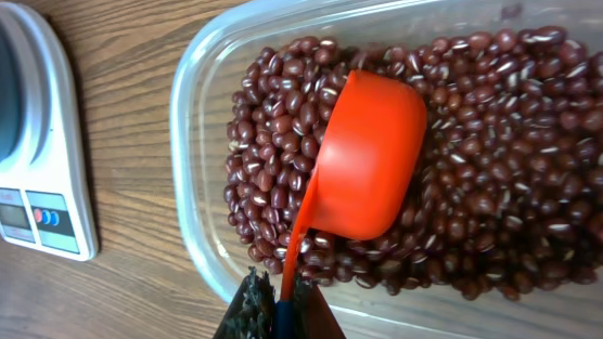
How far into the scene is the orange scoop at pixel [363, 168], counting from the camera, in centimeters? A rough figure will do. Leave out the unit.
11
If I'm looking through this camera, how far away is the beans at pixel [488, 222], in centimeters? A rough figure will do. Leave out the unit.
13
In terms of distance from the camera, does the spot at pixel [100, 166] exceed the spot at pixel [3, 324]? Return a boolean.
false
